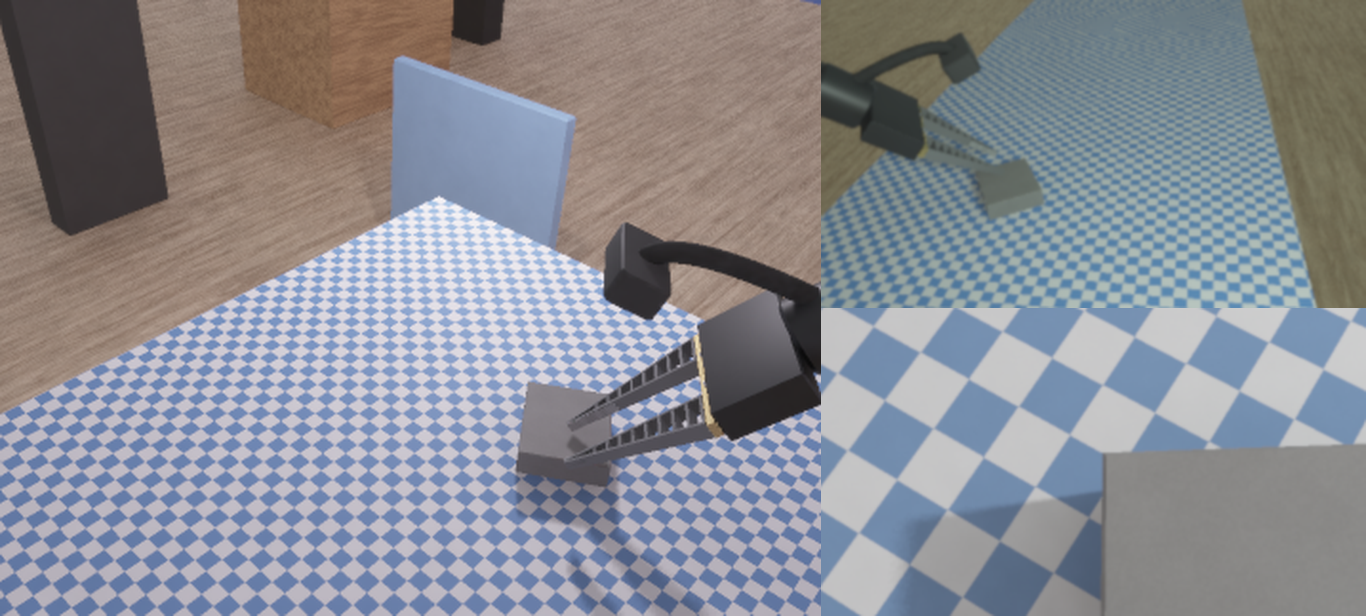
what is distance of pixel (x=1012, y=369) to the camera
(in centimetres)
18.2
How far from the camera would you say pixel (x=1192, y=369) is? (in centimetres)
17.7
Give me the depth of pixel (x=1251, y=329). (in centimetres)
17.8
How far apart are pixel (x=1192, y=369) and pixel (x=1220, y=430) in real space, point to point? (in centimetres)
1.4
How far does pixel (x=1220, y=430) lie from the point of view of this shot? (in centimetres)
17.2
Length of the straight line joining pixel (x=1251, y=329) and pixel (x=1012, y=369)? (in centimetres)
4.9
